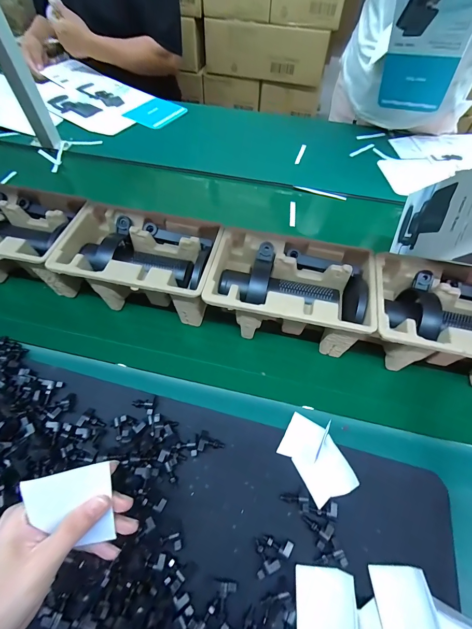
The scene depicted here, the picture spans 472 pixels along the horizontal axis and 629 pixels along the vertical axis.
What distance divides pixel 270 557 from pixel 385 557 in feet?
0.413

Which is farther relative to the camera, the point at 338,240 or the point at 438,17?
the point at 338,240

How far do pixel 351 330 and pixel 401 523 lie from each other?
224 mm

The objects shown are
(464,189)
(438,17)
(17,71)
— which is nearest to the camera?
(464,189)

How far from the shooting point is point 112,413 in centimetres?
39.5

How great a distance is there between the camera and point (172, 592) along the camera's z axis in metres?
0.289

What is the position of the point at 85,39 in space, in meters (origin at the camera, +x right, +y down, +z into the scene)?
(-0.456, -0.832, 0.881)

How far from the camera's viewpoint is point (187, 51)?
3.665ft

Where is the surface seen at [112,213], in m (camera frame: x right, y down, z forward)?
(-0.196, -0.161, 0.463)

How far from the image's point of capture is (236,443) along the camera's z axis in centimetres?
37.3

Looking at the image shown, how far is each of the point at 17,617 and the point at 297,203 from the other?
3.765ft

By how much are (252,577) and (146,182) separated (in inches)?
52.64

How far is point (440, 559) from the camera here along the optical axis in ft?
1.015

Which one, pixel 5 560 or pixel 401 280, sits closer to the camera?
pixel 5 560

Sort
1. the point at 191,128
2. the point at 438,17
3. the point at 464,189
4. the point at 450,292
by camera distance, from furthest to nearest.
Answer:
the point at 191,128 → the point at 438,17 → the point at 450,292 → the point at 464,189

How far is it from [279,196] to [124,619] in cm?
113.4

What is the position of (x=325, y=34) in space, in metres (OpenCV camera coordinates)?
(0.326, -1.012, 1.053)

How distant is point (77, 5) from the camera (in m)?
0.864

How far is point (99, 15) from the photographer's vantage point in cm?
86.4

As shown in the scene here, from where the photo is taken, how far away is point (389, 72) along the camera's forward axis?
26.57 inches

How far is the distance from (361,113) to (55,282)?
2.866 ft

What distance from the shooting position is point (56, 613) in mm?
281

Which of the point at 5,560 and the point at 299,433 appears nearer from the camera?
the point at 5,560
